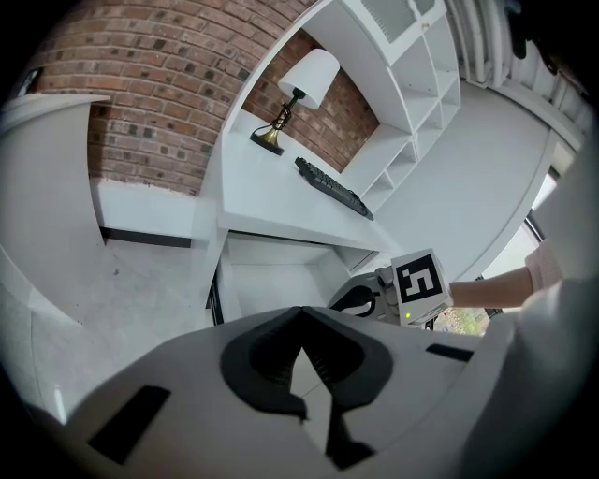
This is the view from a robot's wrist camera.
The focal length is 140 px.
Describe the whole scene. A wide, round-edged view shows a white desk with shelving against a reddish brick wall. A lamp with a white shade and a dark keyboard sit on the desk, and a drawer below it is pulled open. Black gripper jaws fill the lower middle, and another gripper with a black and white square marker is near the drawer, with part of a person's arm behind it.
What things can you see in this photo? I can see a lamp, a keyboard, a white desk with shelves and an open drawer, a brick wall, and grippers.
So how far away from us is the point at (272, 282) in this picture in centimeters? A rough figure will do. approximately 32cm
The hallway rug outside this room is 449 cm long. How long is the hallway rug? The hallway rug is 449 cm long.
